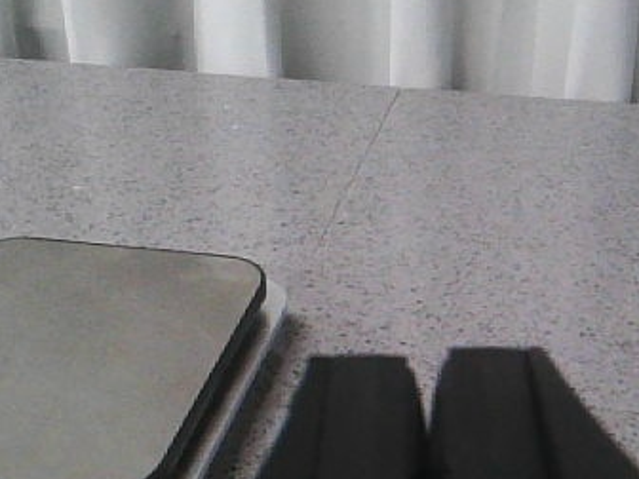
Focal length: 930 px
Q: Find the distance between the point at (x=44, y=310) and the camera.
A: Roughly 15.3 in.
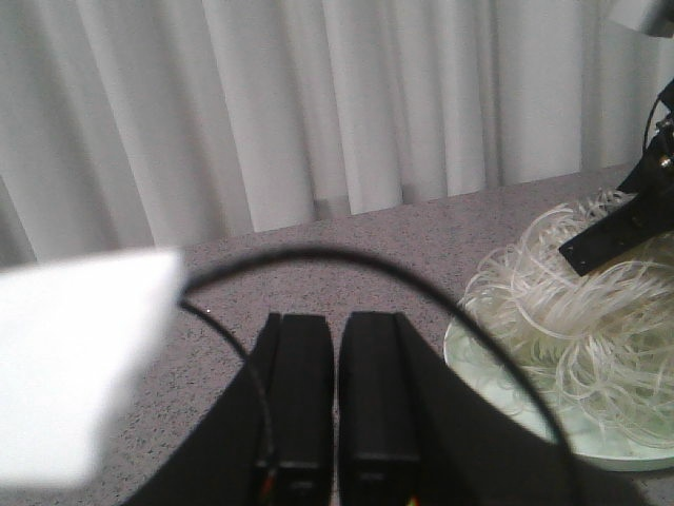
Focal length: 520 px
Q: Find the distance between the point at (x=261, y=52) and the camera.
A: Roughly 23.5 in.
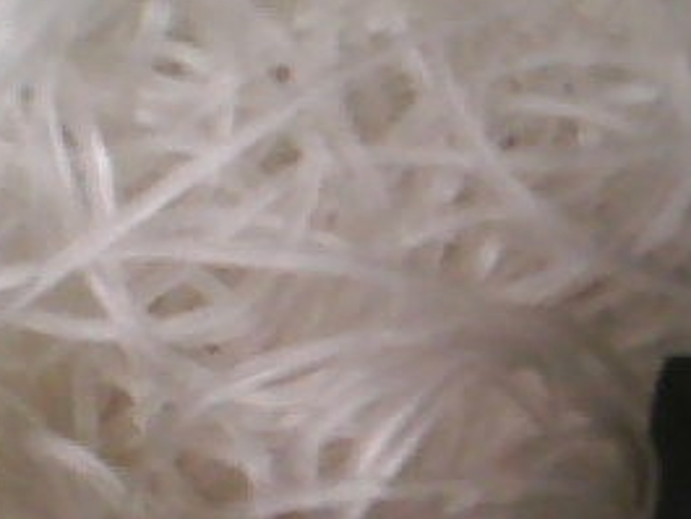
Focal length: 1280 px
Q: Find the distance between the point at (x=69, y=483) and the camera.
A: Roughly 5.1 in.
